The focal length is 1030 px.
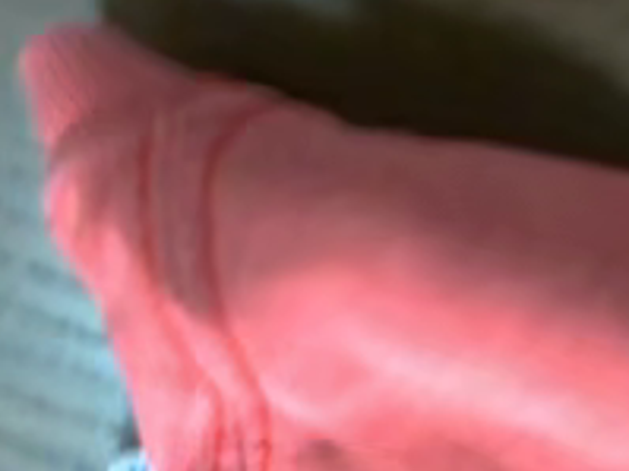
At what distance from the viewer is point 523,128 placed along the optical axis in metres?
0.146

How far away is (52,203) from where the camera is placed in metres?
0.130

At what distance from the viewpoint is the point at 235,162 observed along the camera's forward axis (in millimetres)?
126

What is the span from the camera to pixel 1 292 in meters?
0.160

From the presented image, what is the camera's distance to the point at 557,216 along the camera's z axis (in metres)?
0.126

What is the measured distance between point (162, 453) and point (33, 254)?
1.68 inches

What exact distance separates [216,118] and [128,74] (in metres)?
0.013

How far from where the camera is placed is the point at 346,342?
121 mm

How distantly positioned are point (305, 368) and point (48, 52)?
0.167 feet

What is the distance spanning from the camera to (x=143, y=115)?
0.128m

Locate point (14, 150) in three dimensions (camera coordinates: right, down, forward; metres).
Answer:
(-0.043, -0.012, 0.154)

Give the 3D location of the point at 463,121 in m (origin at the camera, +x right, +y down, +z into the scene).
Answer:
(0.021, -0.016, 0.146)

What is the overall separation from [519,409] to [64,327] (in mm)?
74

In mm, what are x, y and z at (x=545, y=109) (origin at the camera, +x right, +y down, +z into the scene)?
(33, -18, 145)

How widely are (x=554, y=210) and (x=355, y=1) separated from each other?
4.1 centimetres

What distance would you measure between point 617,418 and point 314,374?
0.037 m

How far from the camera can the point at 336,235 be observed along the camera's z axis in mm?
121

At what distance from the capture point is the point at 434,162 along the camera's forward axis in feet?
0.419
